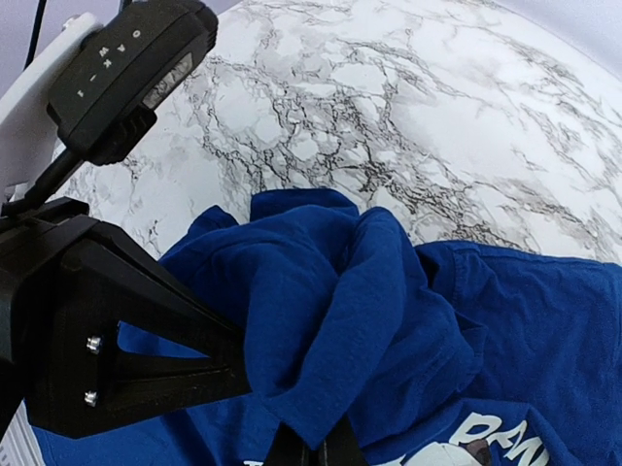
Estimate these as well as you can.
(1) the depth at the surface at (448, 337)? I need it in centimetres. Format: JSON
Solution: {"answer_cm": 12.8}
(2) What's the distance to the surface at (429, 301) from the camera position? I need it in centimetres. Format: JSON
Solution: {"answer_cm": 13.7}
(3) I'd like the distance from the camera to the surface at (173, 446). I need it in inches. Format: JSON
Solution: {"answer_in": 7.7}
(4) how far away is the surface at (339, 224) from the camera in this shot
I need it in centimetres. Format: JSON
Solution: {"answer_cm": 15.5}
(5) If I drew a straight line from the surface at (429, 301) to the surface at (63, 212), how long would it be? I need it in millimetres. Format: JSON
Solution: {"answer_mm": 157}
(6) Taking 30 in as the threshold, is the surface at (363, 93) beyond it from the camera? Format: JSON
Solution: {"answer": false}
